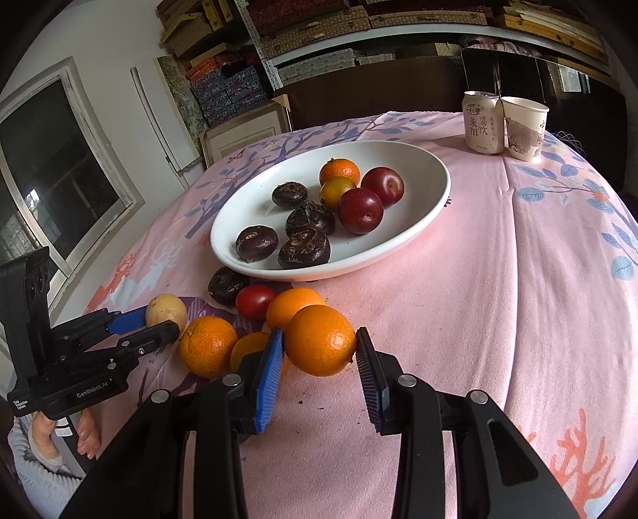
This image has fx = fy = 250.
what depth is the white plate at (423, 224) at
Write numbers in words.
Fifteen centimetres

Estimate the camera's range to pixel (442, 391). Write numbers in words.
Eleven centimetres

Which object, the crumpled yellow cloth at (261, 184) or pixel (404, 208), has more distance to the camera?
Can't see any crumpled yellow cloth

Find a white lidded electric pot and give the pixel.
No white lidded electric pot visible

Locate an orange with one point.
(320, 340)

